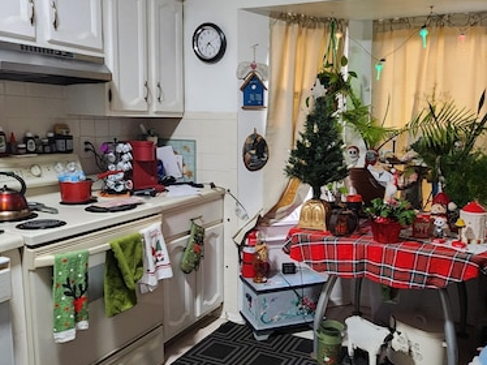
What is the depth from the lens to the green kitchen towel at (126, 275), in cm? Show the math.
Edge pixels: (123, 237), (123, 312)
Physical span across the line of sight ≈ 33.2 cm
Span in pixels = 312 - 237 = 75 px
Focal length ≈ 450 px
Depth = focal length * physical span / span in pixels = 450 * 33.2 / 75 = 199.2 cm
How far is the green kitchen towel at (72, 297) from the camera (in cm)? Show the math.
Edge pixels: (70, 253), (69, 341)
Physical span across the line of sight ≈ 34.2 cm
Span in pixels = sqrt((70 - 69)^2 + (341 - 253)^2) = 88 px
Depth = focal length * physical span / span in pixels = 450 * 34.2 / 88 = 174.9 cm
